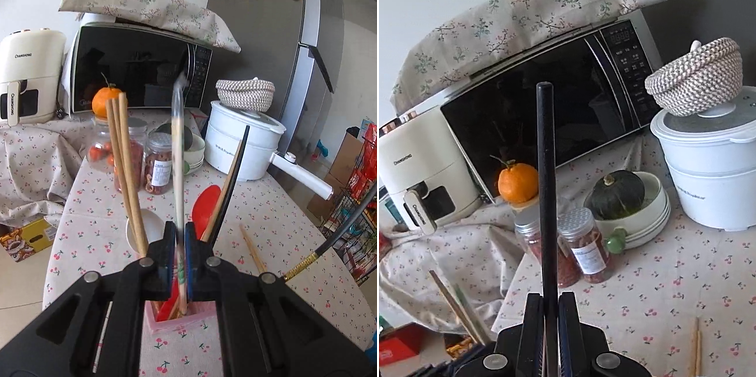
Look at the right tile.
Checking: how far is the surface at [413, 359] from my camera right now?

Roughly 35.7in

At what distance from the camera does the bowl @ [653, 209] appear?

Roughly 19.3in

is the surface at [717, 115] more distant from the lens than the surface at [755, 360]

Yes

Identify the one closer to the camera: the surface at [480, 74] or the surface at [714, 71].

The surface at [714, 71]

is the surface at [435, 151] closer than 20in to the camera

No

